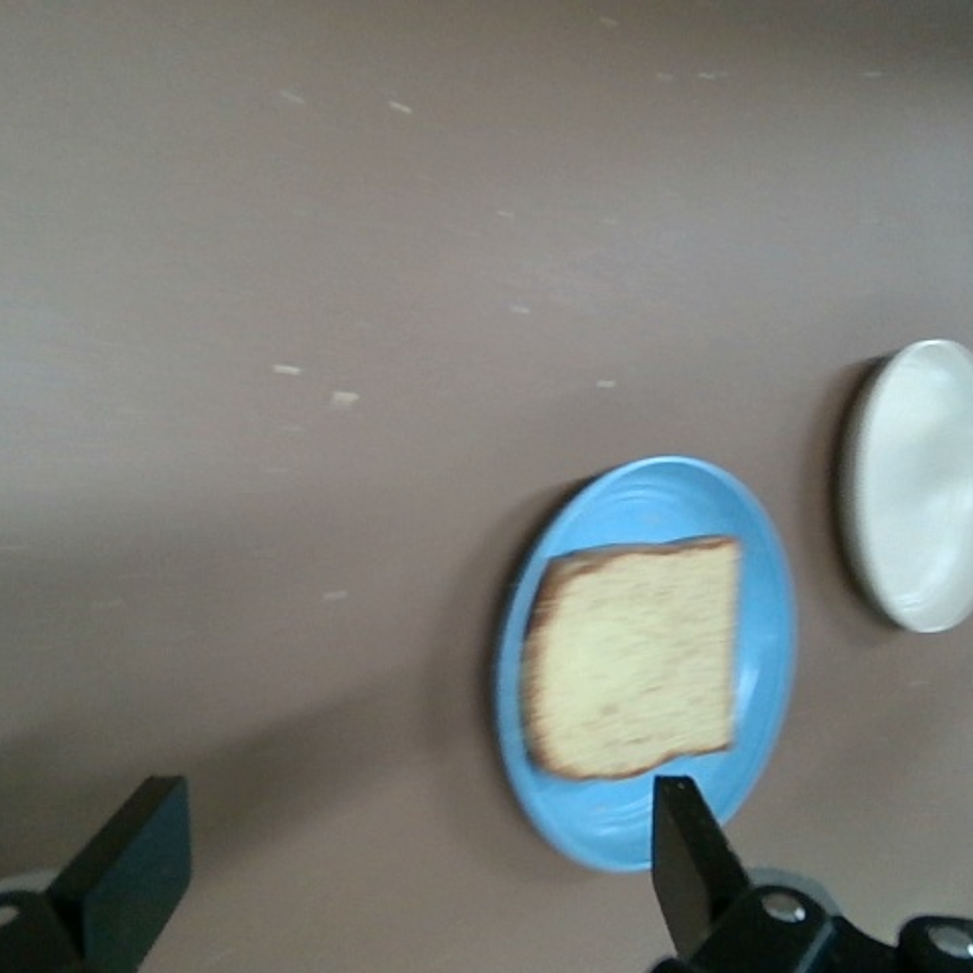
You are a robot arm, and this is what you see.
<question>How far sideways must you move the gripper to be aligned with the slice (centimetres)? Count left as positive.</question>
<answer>-8.1</answer>
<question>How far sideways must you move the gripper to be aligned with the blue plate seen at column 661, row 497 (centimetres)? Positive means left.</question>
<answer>-10.6</answer>
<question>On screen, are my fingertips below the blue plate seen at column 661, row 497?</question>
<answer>yes</answer>
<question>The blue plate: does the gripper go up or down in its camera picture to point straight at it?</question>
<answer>up</answer>
